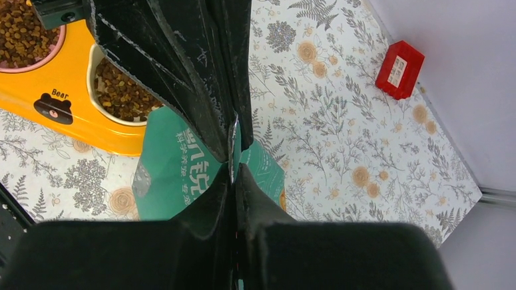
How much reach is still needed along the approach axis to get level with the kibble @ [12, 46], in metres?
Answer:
roughly 0.253 metres
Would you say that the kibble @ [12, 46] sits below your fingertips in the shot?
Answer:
no
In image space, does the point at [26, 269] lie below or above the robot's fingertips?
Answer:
below
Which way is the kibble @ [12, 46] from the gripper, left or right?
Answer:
left
